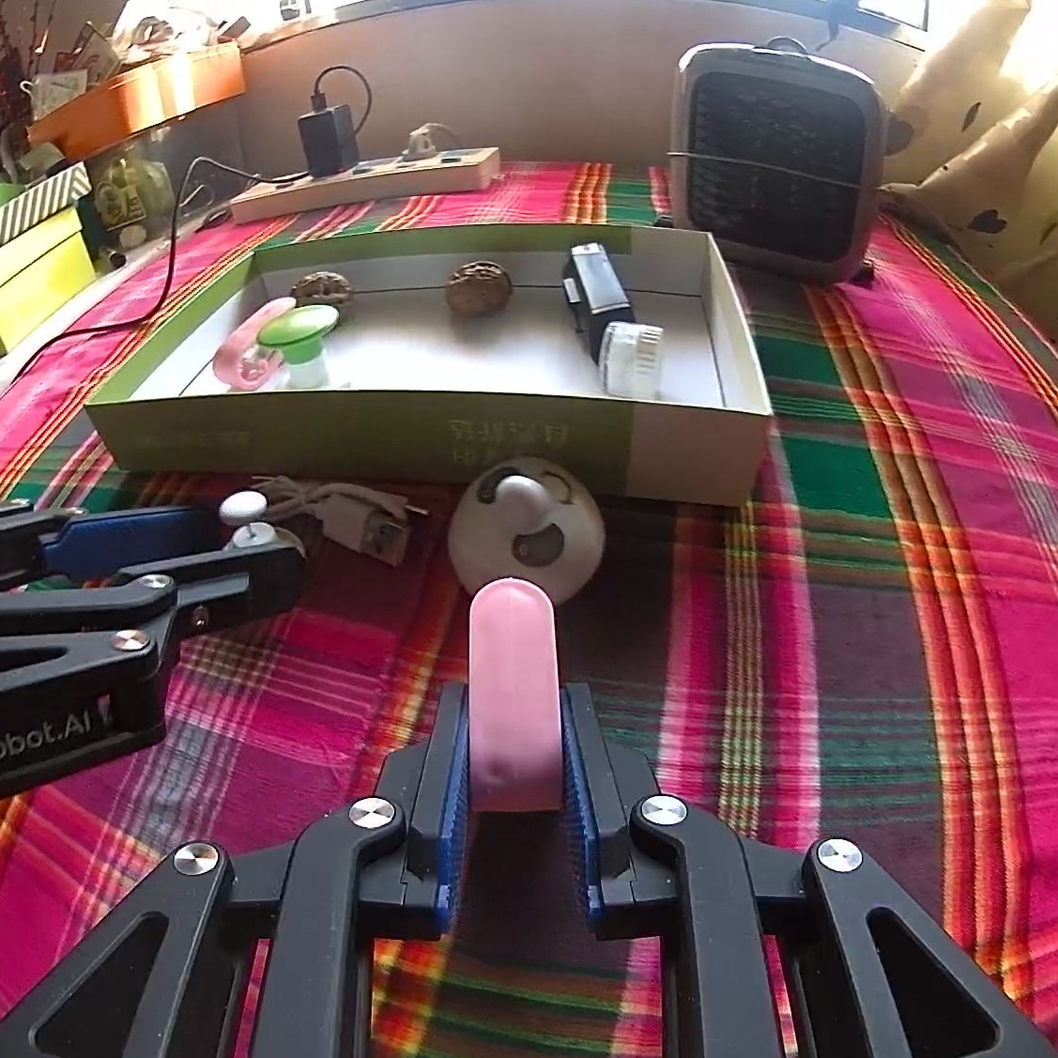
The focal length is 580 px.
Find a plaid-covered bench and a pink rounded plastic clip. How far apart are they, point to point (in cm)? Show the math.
Plaid-covered bench: pixel (983, 584), depth ~ 13.8 cm
Pink rounded plastic clip: pixel (513, 678), depth ~ 11.0 cm
Offset across the image ~ 15.1 cm
Depth offset = 13.8 - 11.0 = 2.8 cm
Straight-line distance = sqrt(offset across the image**2 + depth offset**2) = sqrt(15.1**2 + 2.8**2) = 15.4 cm
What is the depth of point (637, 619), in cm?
14.5
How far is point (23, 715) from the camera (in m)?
0.060
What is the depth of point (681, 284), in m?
0.244
